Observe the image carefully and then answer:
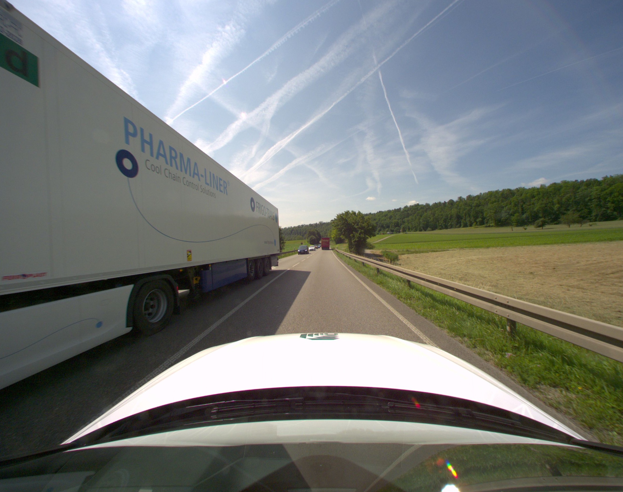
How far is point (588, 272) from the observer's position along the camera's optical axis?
24146 millimetres

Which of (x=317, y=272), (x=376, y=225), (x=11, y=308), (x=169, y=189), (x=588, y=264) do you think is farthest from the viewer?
(x=376, y=225)

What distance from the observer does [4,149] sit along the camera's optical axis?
2.35 m

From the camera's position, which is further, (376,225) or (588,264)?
(376,225)

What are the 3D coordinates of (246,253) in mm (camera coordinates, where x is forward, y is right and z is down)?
(9086, -2703, 351)

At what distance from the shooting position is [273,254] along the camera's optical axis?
13.8 meters

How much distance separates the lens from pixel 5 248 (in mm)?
2315

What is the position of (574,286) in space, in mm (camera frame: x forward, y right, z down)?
(19462, 21608, 3495)

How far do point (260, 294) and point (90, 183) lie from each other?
513cm

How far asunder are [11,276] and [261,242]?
8.83 metres

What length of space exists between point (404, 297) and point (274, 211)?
9.86 m

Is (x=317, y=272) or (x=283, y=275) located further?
(x=317, y=272)

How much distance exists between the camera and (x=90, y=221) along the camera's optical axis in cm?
311

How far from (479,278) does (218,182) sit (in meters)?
28.3

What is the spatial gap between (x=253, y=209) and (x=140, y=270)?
6659 mm

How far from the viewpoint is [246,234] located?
9135 millimetres

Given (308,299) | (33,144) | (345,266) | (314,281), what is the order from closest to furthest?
(33,144), (308,299), (314,281), (345,266)

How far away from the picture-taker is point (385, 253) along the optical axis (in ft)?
196

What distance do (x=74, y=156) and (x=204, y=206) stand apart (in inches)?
116

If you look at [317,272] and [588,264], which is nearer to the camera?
[317,272]

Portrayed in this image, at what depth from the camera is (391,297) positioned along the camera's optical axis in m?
6.66

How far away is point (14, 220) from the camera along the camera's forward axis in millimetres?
2397

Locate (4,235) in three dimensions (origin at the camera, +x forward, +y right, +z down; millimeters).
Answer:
(2306, -3078, -90)
